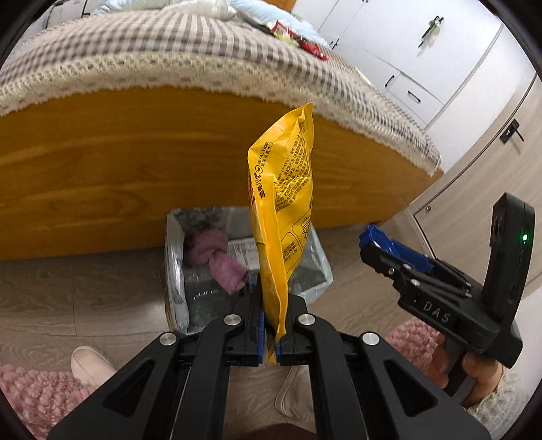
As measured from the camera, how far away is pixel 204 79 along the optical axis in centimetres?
15.1

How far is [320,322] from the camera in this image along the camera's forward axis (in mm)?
72

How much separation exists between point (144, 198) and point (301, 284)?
1.103 feet

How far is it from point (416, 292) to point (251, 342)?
0.10 meters

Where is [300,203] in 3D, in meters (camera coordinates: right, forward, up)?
(0.015, 0.095, 0.011)

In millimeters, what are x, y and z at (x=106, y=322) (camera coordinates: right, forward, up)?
(-345, 310, -201)

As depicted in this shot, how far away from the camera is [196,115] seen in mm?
185

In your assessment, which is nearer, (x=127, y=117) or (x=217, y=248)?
(x=127, y=117)

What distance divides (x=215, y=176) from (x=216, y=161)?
28 mm

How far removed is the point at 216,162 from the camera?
0.26 m

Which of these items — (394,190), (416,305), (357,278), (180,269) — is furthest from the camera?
(357,278)

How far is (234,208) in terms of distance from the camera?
1.169 ft

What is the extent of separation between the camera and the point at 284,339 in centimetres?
7.0

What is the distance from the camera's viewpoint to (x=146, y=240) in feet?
1.17

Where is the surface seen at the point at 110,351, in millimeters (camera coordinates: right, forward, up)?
(-327, 281, -257)

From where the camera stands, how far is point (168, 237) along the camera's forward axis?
28.6cm

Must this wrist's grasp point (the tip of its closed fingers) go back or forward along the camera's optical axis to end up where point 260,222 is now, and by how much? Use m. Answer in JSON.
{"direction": "back", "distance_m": 0.057}

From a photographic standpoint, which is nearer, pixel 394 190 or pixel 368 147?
pixel 368 147

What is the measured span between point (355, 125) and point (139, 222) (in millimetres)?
373

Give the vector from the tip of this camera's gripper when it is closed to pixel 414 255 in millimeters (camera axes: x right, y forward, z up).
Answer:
(151, 46, 6)

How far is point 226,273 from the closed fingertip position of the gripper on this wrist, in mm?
202

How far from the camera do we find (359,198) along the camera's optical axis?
51.4 centimetres

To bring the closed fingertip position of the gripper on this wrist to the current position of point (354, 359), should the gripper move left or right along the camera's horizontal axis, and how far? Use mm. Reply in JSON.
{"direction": "right", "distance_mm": 31}

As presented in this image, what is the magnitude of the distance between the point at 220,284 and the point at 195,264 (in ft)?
0.17

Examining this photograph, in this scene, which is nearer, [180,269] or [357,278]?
[180,269]

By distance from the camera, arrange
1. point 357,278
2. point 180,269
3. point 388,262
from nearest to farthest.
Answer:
point 388,262
point 180,269
point 357,278

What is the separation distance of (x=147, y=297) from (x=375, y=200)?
25.81 inches
